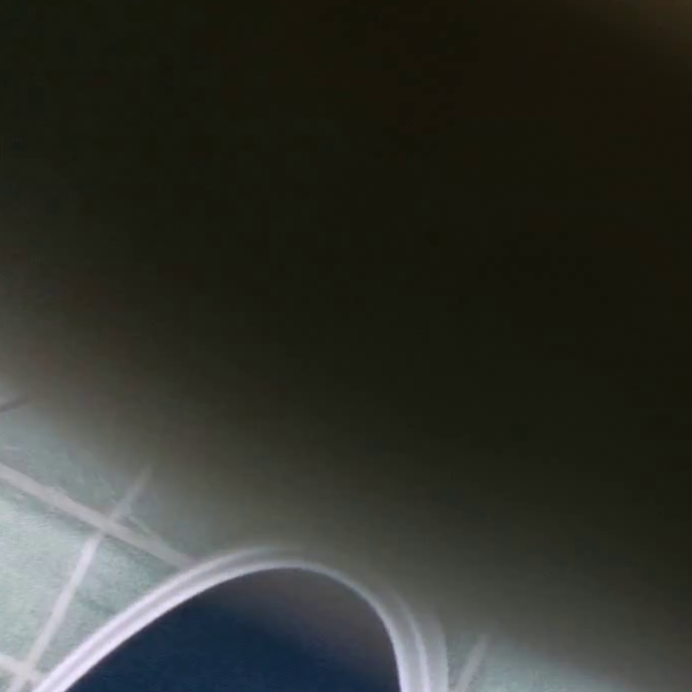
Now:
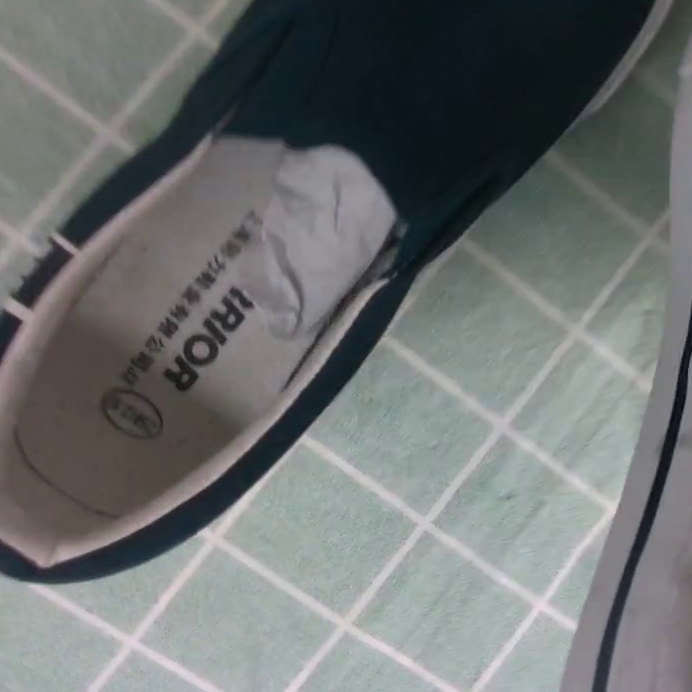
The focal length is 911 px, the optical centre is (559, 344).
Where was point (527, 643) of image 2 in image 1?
out of view
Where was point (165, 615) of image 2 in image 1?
out of view
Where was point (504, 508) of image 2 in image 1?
out of view
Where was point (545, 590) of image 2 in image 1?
out of view
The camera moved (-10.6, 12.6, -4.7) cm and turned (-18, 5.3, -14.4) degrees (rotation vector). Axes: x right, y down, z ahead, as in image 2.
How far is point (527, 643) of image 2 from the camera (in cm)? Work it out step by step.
Match in image 1: out of view, so can't triangulate
Estimated depth ≈ 27.6 cm
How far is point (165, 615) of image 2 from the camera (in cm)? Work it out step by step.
Match in image 1: out of view, so can't triangulate
Estimated depth ≈ 25.9 cm
